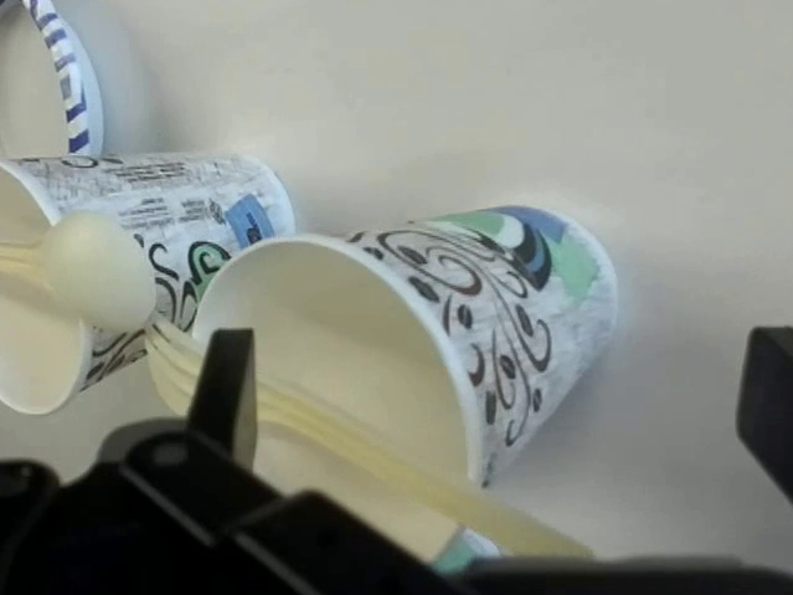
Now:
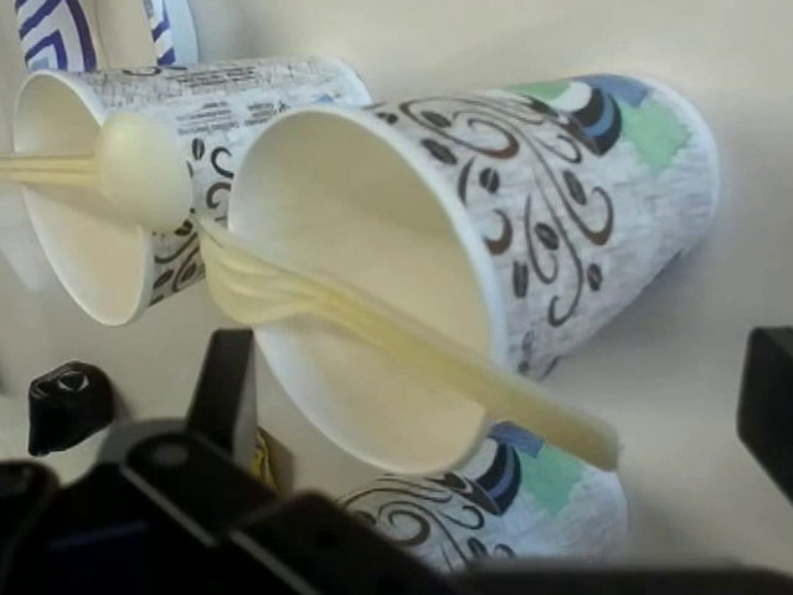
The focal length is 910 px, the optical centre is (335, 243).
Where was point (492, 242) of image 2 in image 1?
[472, 375]
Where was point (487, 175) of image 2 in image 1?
[462, 312]
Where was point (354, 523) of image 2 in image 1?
on the gripper
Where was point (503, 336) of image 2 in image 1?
[478, 459]
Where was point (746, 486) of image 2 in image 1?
hidden
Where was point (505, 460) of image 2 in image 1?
hidden
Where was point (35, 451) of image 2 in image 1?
out of view
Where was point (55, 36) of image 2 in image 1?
out of view
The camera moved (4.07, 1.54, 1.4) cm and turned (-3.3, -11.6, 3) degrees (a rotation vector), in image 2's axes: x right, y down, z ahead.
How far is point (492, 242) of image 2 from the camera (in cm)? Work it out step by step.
Same point in image 1: (472, 375)
Lens distortion: small
With the camera's turn undone = (472, 375) rotated by (3.3, 11.6, -3) degrees = (673, 315)
Parallax in x = 673 - 492 = 181 px
Pixels from centre = 673 - 335 = 338 px
Depth = (focal length * move right - pixels from centre * move ahead) / parallax = (910 * 4.07 - 338 * 1.4) / 181 = (3703.7 - 473.2) / 181 = 3230.5 / 181 = 17.8 cm
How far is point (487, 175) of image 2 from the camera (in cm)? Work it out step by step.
Same point in image 1: (462, 312)
Lens distortion: small
With the camera's turn undone = (462, 312) rotated by (3.3, 11.6, -3) degrees = (660, 249)
Parallax in x = 660 - 487 = 173 px
Pixels from centre = 660 - 335 = 325 px
Depth = (focal length * move right - pixels from centre * move ahead) / parallax = (910 * 4.07 - 325 * 1.4) / 173 = (3703.7 - 455) / 173 = 3248.7 / 173 = 18.8 cm
